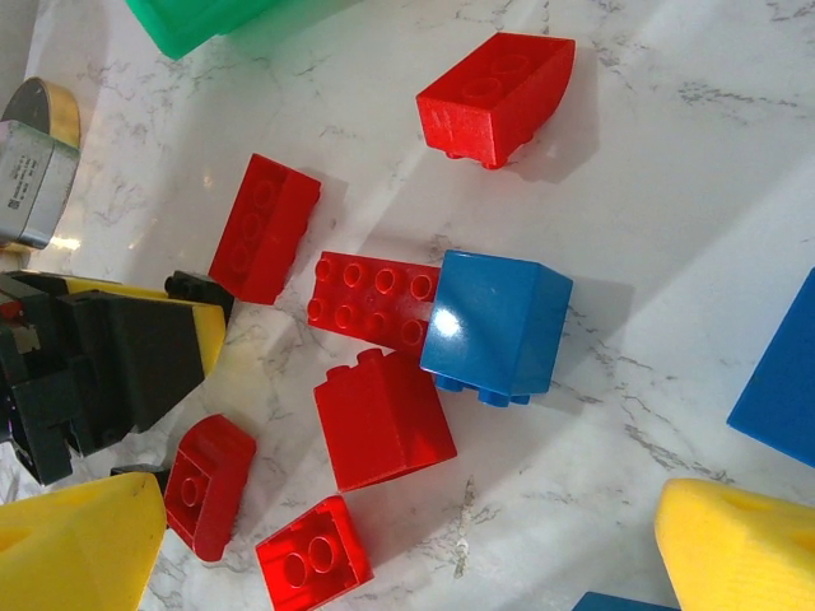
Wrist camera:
Does the flat red brick seen at (376, 299) appear on the right-hand side relative to the gripper? No.
How big is the gap between the gripper tips and the blue brick seen at (497, 325)? Use a full sentence. Right now, the blue brick seen at (497, 325) is 6.5 cm from the gripper tips.
Distance the end effector must still advance to draw level with the flat red brick seen at (376, 299)? Use a full sentence. Moving straight along its axis, the tool tip reaches the level of the flat red brick seen at (376, 299) after 10.1 cm.
